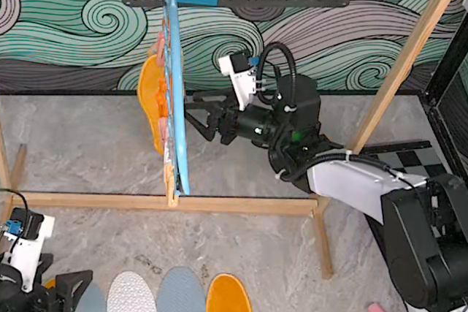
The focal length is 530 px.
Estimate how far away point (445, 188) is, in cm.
57.7
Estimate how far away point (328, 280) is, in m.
0.94
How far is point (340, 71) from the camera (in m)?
1.24
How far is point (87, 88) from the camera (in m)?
1.27
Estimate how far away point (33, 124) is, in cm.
118.6
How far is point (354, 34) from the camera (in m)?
1.16
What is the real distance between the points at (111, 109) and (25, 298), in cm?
64.4
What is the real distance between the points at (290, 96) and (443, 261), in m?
0.30
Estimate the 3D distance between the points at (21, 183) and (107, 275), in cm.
27.9
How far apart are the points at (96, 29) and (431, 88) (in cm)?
79.2
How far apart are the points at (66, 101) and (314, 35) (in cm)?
57.3
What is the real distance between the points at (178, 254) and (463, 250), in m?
0.51
